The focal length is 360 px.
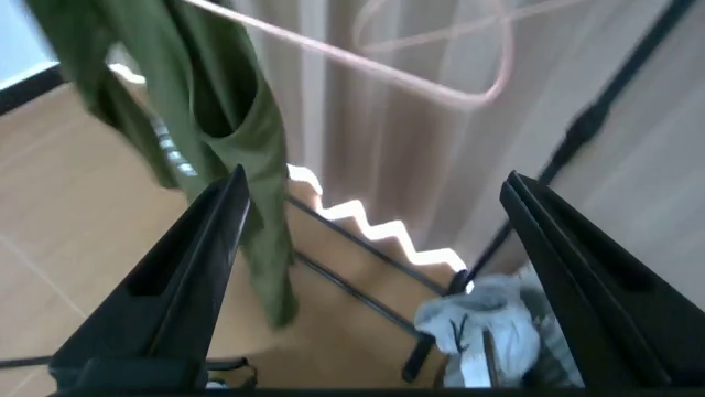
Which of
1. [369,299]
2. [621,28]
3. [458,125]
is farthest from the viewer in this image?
[369,299]

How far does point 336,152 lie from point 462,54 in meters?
0.487

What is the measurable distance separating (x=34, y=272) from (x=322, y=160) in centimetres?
96.1

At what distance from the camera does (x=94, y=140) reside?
138.8cm

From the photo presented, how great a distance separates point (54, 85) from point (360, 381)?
5.747 ft

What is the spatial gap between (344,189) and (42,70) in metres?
1.504

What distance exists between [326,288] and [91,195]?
35.53 inches

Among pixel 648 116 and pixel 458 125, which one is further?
pixel 458 125

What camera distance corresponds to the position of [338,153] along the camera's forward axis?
1.065 m

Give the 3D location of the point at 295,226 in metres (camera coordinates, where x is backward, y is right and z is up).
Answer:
(-1.204, -0.185, -0.095)

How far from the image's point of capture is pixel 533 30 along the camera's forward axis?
1.919 ft

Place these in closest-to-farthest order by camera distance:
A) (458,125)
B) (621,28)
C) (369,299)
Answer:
1. (621,28)
2. (458,125)
3. (369,299)

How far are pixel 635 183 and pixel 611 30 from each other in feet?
1.057

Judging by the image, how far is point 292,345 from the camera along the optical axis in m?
0.996

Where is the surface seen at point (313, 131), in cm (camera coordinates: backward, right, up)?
(-106.3, -11.1, 19.7)

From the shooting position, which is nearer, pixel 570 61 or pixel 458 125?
pixel 570 61

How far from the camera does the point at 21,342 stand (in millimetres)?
988

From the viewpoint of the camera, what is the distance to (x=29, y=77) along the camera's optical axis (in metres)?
1.532

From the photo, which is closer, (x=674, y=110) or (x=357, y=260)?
(x=674, y=110)

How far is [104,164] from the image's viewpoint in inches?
52.20

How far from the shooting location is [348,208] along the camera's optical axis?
48.73 inches

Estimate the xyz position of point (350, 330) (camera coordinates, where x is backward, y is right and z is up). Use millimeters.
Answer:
(-1023, 0, -378)

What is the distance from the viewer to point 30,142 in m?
1.375
